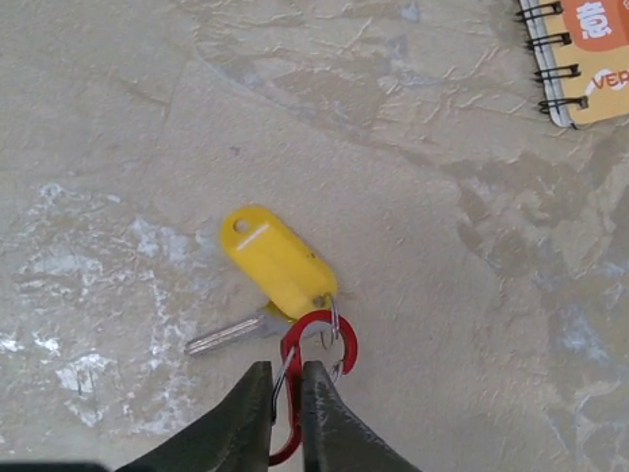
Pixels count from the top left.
Sweeping upward from the bottom border of the picture, would the yellow tag seen at column 276, row 260 be reached before the red clip?
no
Of the red clip or the notebook, which would a right-moving sweep hit last?
the notebook
If a printed copy of the photo were rotated by 180 degrees twice, where would the notebook be, left or right?
right
If y counts upward from the bottom of the image, does min(y of the notebook, y of the red clip) equal the y of the notebook?
no
